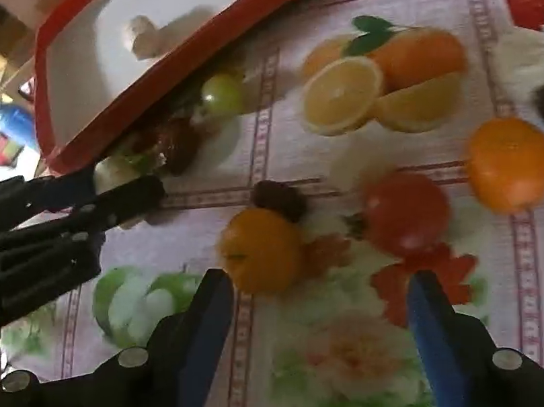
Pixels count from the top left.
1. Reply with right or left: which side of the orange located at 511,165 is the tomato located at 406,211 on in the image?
Left.
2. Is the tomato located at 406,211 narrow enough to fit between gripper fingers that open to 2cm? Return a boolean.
False
